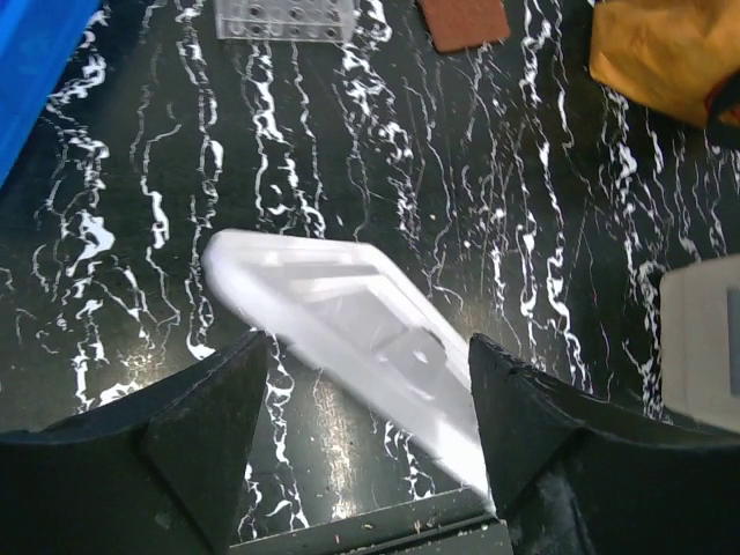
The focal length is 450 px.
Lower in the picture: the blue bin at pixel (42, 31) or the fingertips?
the fingertips
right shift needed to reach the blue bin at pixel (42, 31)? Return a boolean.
false
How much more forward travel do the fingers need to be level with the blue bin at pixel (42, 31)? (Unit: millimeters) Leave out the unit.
295
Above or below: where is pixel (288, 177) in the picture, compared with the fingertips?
above
